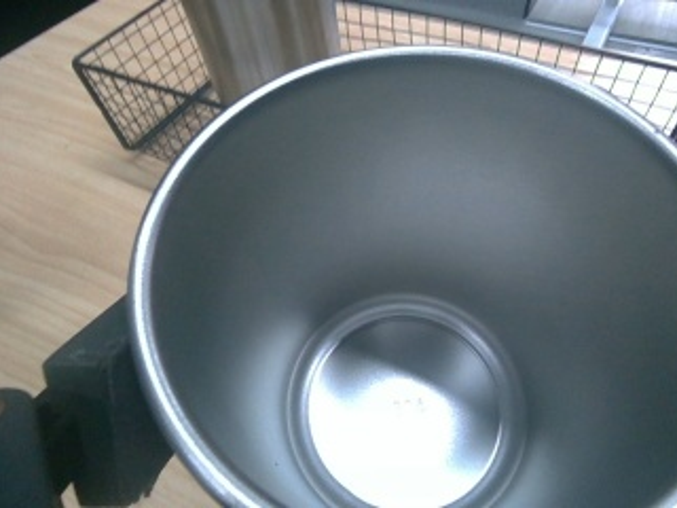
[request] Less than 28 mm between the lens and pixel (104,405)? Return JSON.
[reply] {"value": false}
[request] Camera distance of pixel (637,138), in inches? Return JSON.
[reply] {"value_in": 2.9}
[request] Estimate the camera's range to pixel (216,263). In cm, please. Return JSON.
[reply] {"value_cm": 8.5}
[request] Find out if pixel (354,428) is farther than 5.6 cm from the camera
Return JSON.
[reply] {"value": true}
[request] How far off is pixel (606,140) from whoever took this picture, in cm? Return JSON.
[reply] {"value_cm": 7.9}
